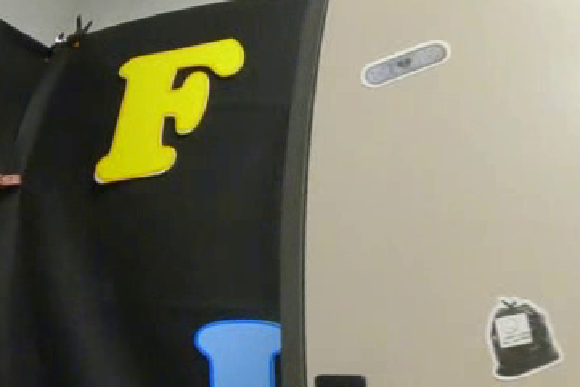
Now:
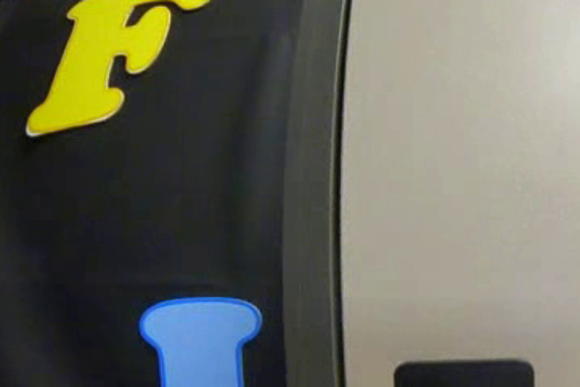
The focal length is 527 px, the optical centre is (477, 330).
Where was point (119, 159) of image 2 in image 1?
[176, 204]
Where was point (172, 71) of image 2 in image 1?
[215, 132]
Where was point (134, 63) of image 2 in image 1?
[182, 124]
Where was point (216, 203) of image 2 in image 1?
[254, 245]
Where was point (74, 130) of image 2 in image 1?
[136, 180]
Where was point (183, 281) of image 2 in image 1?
[231, 306]
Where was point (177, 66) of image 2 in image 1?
[218, 128]
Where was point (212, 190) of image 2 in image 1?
[252, 234]
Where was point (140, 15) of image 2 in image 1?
[183, 79]
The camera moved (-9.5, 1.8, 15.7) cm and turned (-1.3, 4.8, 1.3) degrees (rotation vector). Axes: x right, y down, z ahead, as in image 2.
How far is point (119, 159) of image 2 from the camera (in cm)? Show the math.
In image 1: (176, 204)
Lens distortion: too large to triangulate
Depth: about 54.0 cm
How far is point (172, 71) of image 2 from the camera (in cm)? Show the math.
In image 1: (215, 132)
Lens distortion: too large to triangulate
Depth: about 53.9 cm
